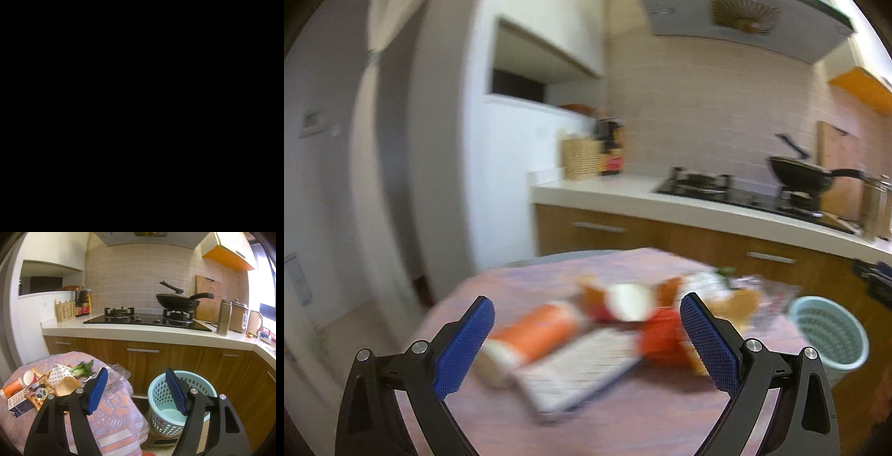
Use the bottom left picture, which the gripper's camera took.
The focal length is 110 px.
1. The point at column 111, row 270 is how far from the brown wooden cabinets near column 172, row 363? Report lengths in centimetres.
about 98.7 cm
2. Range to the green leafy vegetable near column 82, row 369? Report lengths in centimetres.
about 30.2 cm
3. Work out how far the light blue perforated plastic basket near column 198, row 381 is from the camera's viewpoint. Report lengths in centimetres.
about 39.6 cm
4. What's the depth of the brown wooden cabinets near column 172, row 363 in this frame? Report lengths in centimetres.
about 49.2 cm
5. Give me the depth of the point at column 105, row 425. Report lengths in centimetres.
about 17.2 cm
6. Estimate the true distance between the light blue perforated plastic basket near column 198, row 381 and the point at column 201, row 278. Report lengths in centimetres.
about 93.0 cm
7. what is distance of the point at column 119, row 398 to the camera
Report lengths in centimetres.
about 25.0 cm
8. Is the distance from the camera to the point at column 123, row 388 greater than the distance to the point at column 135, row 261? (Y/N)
N
